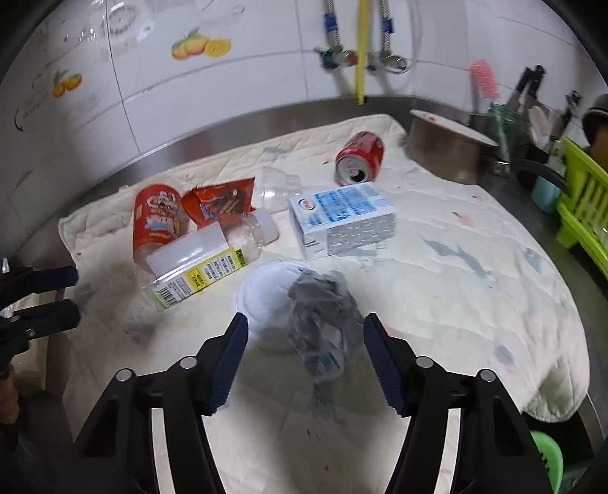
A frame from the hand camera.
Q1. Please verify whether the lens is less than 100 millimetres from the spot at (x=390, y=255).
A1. nope

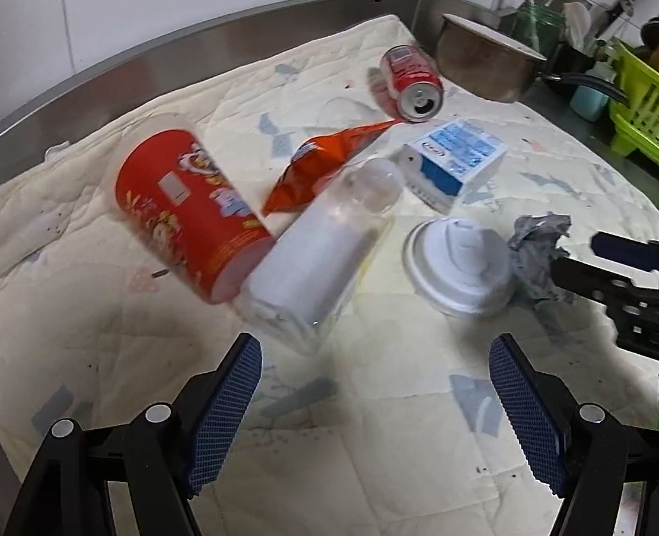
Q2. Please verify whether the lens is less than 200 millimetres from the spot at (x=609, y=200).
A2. nope

